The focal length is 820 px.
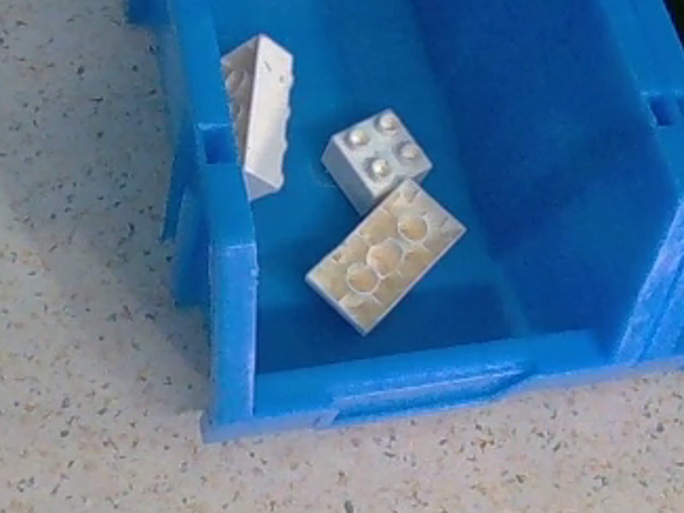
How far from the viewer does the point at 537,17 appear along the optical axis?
32.0 cm

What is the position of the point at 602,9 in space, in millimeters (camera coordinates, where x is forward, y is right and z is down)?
(286, 84, -80)

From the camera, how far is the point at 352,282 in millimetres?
320

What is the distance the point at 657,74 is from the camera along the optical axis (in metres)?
0.278

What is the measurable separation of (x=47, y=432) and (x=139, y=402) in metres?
0.036

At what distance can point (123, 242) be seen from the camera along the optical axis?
1.067ft

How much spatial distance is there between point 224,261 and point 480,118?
0.594 ft

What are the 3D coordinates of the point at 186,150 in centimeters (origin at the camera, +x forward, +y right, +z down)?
(24.4, -4.7, -3.2)

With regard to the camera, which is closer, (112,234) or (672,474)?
(112,234)

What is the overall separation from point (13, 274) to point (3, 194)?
0.036 meters

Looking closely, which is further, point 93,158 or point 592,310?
point 93,158

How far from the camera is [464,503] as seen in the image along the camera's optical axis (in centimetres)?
31.9

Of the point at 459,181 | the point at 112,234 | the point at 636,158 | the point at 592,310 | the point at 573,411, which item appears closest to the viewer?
the point at 636,158

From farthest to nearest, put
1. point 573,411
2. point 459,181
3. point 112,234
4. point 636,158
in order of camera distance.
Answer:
point 459,181
point 573,411
point 112,234
point 636,158

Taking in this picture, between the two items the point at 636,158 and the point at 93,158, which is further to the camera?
the point at 93,158

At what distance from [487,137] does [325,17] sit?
0.099 metres

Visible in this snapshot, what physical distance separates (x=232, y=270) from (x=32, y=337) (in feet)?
0.405

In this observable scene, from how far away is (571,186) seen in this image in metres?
0.308

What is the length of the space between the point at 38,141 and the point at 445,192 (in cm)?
17.6

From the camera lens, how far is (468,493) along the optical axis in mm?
322

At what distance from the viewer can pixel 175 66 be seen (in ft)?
0.832

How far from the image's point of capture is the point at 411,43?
401 mm

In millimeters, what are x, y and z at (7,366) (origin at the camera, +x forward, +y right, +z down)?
(293, -125, 41)
